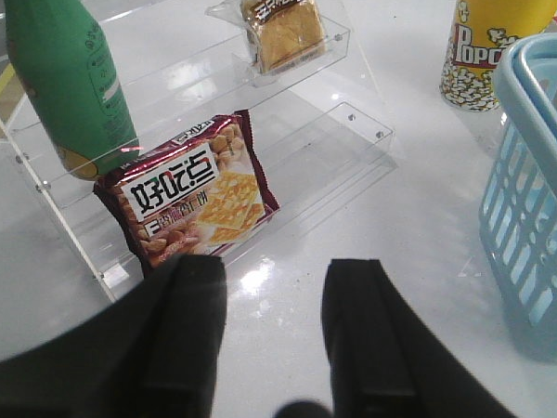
The estimated distance from the surface at (369, 106) to the surface at (529, 267) is 312 mm.
Of the surface at (170, 311) and the surface at (529, 267), the shallower in depth is the surface at (170, 311).
Along the camera's viewing axis, the surface at (369, 106) is 604 mm out.
Looking at the surface at (369, 46) and the surface at (96, 385), the camera sits closer to the surface at (96, 385).
The surface at (220, 25) lies at roughly 759 mm from the camera.
